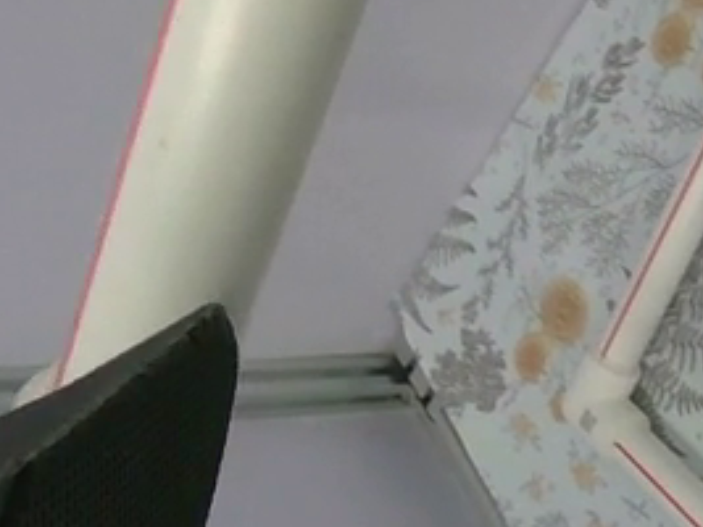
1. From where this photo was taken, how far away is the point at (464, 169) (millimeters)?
686 mm.
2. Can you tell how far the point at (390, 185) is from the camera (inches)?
26.3 in.
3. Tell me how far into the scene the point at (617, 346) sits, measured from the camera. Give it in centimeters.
56.2 cm.
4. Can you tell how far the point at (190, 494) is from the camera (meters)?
0.135 m.
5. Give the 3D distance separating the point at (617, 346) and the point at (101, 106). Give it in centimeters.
29.9 cm.
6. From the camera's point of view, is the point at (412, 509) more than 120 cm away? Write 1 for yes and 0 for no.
0
